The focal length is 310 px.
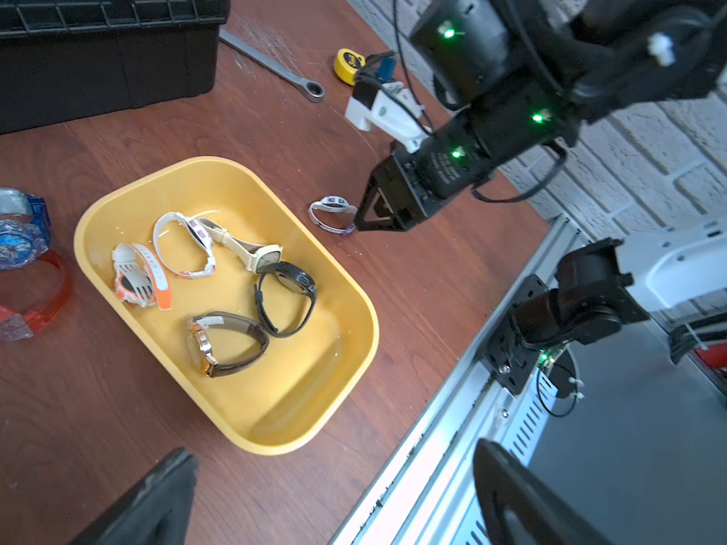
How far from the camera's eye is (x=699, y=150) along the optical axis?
50.4 cm

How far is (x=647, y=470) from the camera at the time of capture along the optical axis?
448 mm

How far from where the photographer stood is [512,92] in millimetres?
241

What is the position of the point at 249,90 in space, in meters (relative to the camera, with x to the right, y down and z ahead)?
(-0.165, -0.245, 0.429)

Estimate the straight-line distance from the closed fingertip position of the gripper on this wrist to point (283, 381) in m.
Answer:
0.215

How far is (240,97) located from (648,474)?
0.743 meters

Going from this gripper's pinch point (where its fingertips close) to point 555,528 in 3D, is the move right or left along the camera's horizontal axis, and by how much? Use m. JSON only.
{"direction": "right", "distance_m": 0.046}

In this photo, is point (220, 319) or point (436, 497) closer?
point (220, 319)

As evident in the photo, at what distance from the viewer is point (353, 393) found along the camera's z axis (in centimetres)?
32.1

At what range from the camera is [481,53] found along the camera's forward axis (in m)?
0.220

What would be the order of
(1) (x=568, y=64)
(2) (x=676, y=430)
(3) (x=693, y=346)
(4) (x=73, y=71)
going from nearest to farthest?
1. (1) (x=568, y=64)
2. (4) (x=73, y=71)
3. (2) (x=676, y=430)
4. (3) (x=693, y=346)

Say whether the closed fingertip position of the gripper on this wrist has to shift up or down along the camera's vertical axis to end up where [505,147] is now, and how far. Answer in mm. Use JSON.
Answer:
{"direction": "up", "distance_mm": 146}

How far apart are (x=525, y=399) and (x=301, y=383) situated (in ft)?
0.978

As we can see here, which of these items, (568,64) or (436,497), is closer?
(568,64)

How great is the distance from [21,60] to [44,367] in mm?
234

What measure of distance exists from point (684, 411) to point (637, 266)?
0.395 meters

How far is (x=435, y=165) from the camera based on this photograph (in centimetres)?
28.5

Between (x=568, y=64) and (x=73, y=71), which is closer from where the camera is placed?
(x=568, y=64)

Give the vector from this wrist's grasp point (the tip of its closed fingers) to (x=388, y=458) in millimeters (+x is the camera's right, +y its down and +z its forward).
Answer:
(32, 125, 216)

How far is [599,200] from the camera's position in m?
0.612

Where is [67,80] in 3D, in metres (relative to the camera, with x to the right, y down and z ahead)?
(-0.275, -0.167, 0.263)

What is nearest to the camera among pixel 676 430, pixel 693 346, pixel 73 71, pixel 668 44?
pixel 668 44

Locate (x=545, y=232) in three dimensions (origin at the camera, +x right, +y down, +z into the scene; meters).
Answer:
(0.336, -0.070, 0.600)

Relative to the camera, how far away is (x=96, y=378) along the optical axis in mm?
230

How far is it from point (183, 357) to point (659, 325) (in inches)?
31.71

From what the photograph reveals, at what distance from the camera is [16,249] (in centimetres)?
21.2

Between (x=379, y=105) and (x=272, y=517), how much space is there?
1.167 ft
